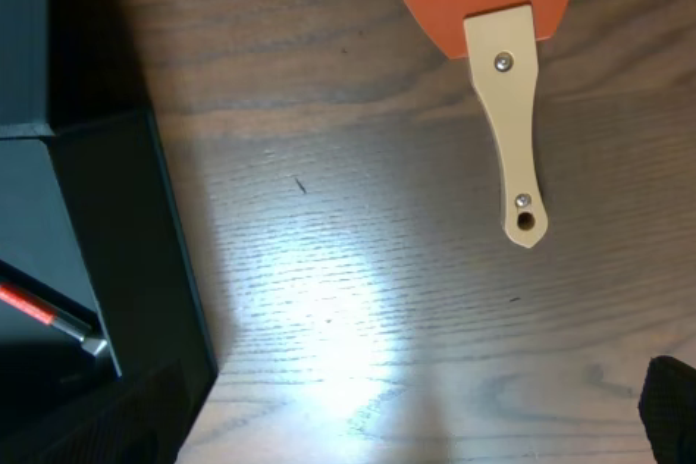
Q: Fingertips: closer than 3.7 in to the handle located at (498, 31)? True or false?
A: False
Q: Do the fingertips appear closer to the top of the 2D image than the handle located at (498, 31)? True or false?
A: False
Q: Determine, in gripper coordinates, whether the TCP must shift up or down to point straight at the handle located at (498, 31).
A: Up
